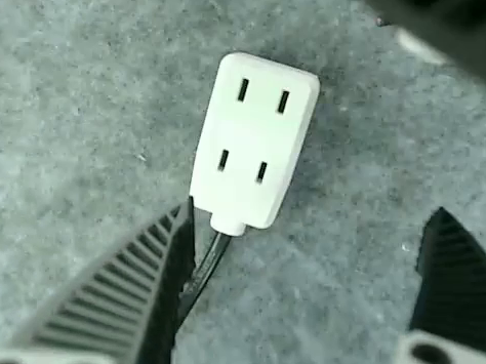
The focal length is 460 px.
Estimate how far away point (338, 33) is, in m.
0.14
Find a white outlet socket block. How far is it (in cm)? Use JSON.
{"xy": [262, 100], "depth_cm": 12.5}
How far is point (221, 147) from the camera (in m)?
0.13
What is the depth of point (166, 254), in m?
0.10
